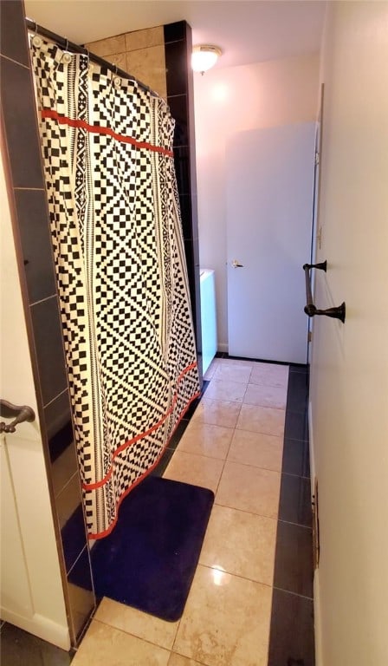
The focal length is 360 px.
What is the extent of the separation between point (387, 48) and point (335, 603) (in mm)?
1127

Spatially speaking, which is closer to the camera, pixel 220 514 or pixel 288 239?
pixel 220 514

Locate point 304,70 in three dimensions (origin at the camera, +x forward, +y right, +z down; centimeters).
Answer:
(262, 81, -191)

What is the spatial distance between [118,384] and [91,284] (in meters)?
0.48

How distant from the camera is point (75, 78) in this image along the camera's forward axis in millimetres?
1188

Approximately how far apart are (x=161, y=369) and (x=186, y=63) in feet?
5.66

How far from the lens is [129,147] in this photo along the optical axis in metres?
1.51

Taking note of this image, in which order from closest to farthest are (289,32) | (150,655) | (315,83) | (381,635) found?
(381,635)
(150,655)
(289,32)
(315,83)

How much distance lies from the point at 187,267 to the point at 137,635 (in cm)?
188

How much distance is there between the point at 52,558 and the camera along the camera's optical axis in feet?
3.56

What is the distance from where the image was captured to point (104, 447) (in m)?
1.41

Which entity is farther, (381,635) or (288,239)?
(288,239)

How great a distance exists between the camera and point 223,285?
3328 mm

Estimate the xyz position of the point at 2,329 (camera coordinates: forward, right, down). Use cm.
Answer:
(92, -49, -1)

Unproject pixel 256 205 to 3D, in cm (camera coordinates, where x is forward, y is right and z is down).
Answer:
(290, 51, -103)

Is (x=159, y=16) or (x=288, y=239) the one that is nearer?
(x=159, y=16)

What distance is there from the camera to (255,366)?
125 inches

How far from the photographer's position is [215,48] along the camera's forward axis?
233 centimetres

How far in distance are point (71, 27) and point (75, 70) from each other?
4.15 ft

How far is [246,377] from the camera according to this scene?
9.77ft

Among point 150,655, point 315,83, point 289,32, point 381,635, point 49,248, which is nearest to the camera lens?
point 381,635

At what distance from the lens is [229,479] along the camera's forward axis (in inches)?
74.6

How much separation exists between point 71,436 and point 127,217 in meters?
0.91
